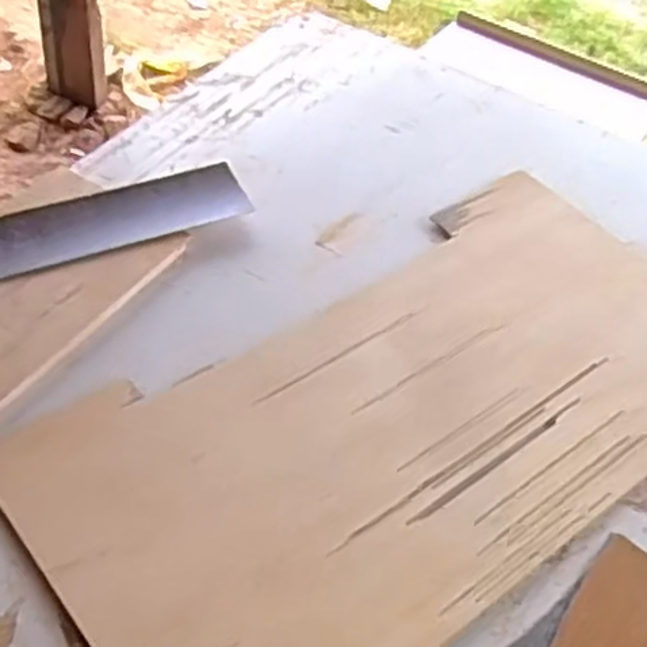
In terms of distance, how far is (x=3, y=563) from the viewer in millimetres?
718

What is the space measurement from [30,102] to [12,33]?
32.6cm

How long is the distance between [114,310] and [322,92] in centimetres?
49.9

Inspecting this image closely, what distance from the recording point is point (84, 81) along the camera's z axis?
2.23 m

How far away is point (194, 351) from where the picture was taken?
89.1 cm

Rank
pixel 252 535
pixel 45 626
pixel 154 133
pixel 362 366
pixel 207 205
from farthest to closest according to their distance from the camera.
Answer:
pixel 154 133 → pixel 207 205 → pixel 362 366 → pixel 252 535 → pixel 45 626

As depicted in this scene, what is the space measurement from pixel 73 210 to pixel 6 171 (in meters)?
1.29

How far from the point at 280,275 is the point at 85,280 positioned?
0.22m

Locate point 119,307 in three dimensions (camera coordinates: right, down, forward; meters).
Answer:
(-0.221, -0.017, 0.919)

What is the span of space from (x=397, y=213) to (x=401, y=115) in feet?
0.69

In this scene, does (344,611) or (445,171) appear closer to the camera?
(344,611)

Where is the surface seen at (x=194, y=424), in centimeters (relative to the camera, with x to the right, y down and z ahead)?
(-12.8, 10.0, 83.7)

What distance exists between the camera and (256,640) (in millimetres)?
693

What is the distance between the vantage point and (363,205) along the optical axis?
1065 millimetres

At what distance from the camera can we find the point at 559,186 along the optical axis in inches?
44.42

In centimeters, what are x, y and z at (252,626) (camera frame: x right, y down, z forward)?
(-6.0, 25.3, 70.1)

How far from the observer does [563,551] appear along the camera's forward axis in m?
0.78

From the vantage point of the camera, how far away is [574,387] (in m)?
0.91

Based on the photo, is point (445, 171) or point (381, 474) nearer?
point (381, 474)

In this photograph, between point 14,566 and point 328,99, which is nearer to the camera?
point 14,566

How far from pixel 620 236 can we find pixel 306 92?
47.2 centimetres

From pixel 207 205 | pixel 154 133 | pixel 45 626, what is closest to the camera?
pixel 45 626

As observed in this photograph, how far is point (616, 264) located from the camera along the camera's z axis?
1018 millimetres
